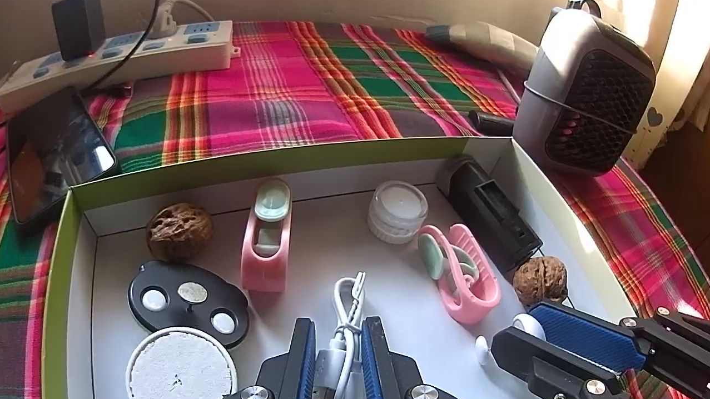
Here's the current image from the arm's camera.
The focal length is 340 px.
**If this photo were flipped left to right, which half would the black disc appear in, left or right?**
right

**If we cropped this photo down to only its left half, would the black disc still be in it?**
yes

